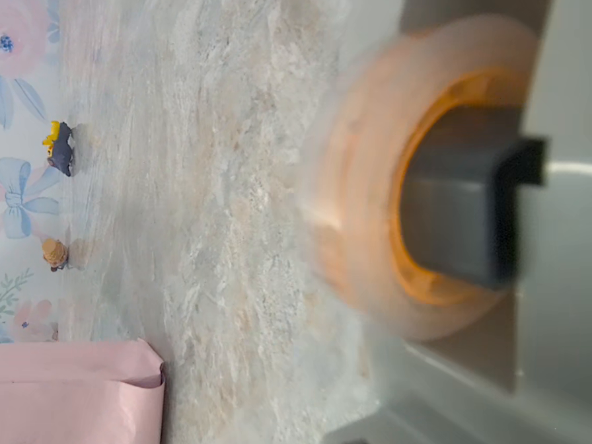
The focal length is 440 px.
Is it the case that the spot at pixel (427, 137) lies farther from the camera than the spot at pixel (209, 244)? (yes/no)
no

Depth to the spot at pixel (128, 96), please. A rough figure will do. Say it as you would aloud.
thirty-seven centimetres

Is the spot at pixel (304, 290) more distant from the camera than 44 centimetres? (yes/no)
no

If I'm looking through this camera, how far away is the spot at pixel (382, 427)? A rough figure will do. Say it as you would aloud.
ten centimetres

